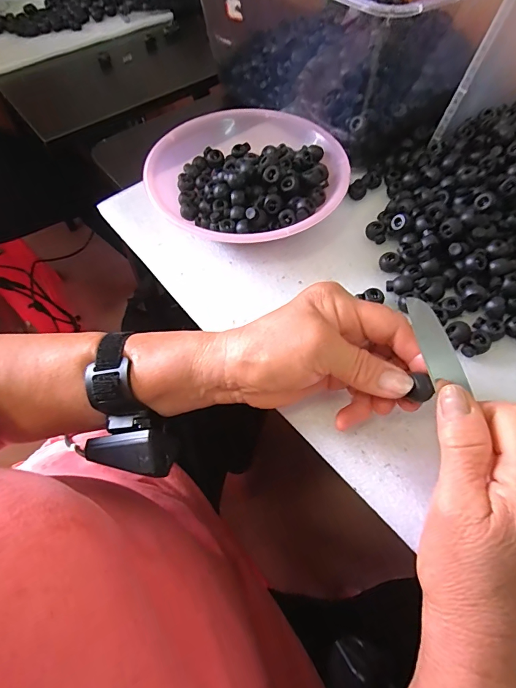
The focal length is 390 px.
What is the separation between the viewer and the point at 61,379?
0.281 metres

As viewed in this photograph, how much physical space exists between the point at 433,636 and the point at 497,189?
1.146 ft

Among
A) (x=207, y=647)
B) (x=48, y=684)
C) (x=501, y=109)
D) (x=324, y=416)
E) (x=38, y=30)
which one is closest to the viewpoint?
(x=48, y=684)

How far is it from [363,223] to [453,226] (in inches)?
3.13

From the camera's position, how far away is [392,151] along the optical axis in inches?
16.28

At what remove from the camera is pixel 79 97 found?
0.617 metres

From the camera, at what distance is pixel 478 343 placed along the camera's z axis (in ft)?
1.002

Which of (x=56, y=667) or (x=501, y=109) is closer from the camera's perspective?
(x=56, y=667)

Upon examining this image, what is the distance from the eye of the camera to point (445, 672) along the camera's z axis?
192mm

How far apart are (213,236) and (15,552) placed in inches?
10.13

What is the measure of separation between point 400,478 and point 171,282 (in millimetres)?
250

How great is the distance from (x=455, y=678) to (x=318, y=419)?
0.495 feet

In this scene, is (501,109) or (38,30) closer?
(501,109)

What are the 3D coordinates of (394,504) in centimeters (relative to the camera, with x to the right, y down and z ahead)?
(8.9, 10.5, 26.3)

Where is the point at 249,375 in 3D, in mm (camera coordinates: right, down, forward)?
(-6, 20, 243)

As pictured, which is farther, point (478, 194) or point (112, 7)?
point (112, 7)

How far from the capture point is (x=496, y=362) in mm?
308

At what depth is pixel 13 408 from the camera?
0.939 ft

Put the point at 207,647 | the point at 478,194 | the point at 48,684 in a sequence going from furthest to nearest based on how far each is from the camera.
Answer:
1. the point at 478,194
2. the point at 207,647
3. the point at 48,684

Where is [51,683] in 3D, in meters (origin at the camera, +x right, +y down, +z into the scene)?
(-0.084, 0.138, 0.158)

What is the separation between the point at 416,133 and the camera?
0.416 metres

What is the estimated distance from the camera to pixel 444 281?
33.5 cm

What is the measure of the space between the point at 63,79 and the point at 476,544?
0.754 m
